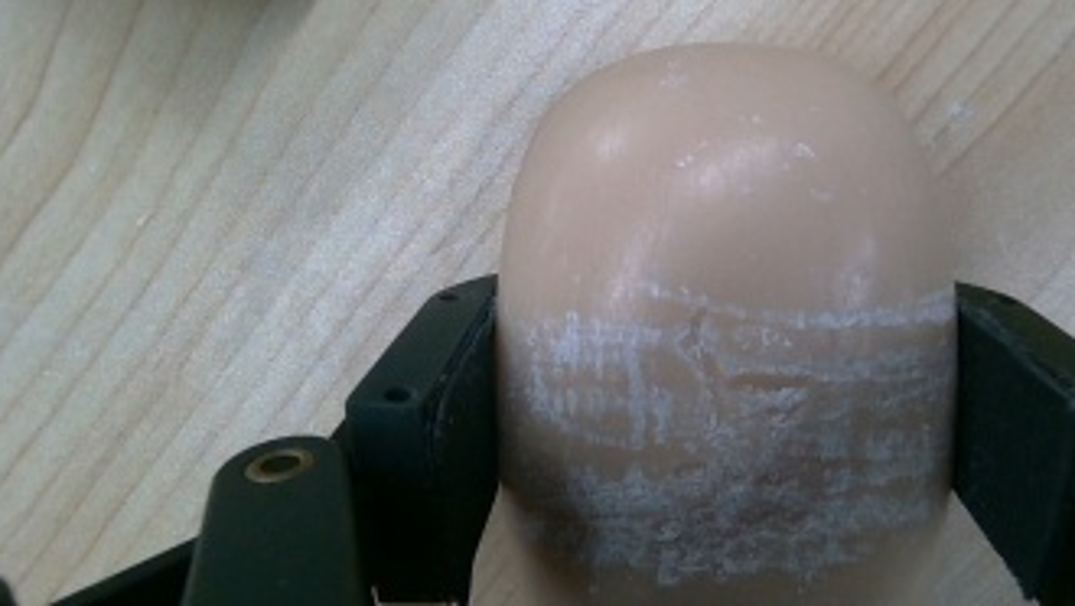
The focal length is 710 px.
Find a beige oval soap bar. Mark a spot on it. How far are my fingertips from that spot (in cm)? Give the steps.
Where the fingertips would meet: at (708, 332), depth ≈ 11.2 cm
Beige oval soap bar: at (728, 311), depth ≈ 6.6 cm
Ahead = object depth - fingertip depth = 6.6 - 11.2 = -4.6 cm
Right of the fingertips ≈ -0.2 cm
Down from the fingertips ≈ -0.3 cm
Total distance = √(ahead² + right² + down²) = √((-4.6)² + (-0.2)² + (-0.3)²) = 4.6 cm
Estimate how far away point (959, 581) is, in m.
0.11
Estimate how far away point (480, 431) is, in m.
0.08
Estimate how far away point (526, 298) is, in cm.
7.3
